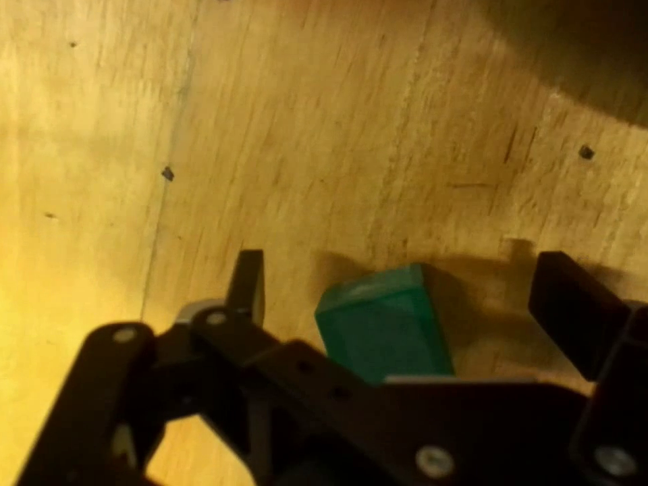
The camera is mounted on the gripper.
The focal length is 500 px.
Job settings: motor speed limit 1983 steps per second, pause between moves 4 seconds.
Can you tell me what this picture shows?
A dark gripper with two fingers is positioned around a green block on a light wooden surface with a few dark marks.
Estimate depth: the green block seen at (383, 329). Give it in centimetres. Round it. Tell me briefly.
It's about 16 centimetres away.
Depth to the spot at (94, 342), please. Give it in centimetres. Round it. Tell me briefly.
10 centimetres.
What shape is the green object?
Roughly a cube
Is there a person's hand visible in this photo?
No, there isn't.
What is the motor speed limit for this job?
1983 steps per second
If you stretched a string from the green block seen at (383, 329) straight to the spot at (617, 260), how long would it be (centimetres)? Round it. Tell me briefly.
Estimated: 9 centimetres.
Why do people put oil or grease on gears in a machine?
It reduces friction and wear so the gears turn smoothly and last longer.
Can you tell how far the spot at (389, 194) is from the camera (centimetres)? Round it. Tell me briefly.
Around 19 centimetres.
